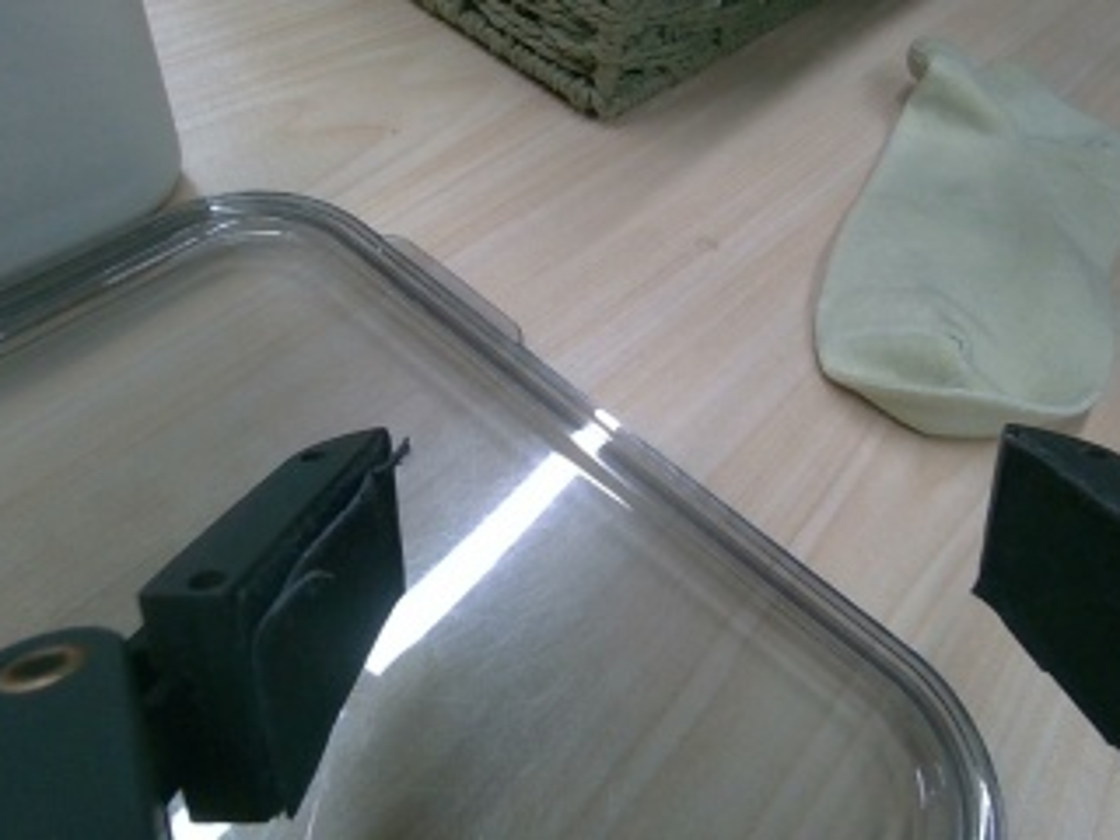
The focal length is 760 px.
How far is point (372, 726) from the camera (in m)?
0.121
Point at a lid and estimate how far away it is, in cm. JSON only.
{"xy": [628, 680], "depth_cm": 13.3}
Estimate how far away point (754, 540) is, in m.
0.152
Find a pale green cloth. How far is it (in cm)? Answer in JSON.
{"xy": [967, 309], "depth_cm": 20.5}
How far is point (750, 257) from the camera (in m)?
0.201
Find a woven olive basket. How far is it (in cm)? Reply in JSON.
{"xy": [607, 50], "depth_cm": 20.3}
